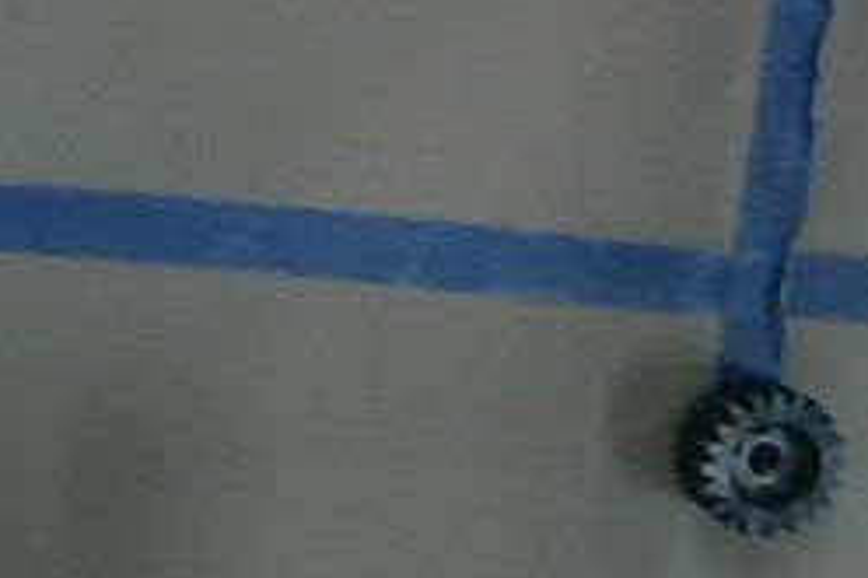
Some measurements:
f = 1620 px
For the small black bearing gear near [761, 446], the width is 0.023 meters.
